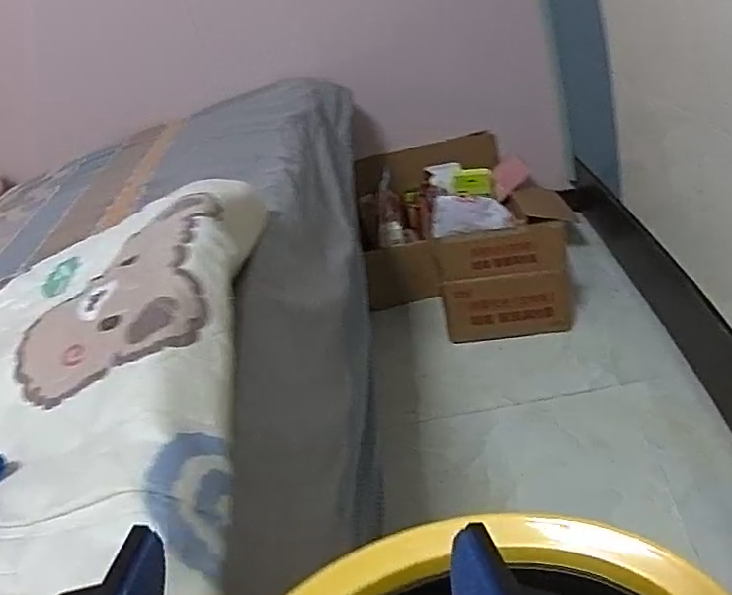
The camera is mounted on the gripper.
the spot at pixel <242, 260> depth estimate (meters) ... 0.57
closest between the spot at pixel <318, 348> and the spot at pixel <250, 67> ... spot at pixel <318, 348>
camera-to-spot at pixel <485, 378> distance (meters) ... 1.23
the spot at pixel <429, 413> observed depth (meters) ... 1.17
the spot at pixel <456, 122> distance from lens (meters) ... 1.65
depth reading for the spot at pixel <596, 173> (meters) ... 1.48
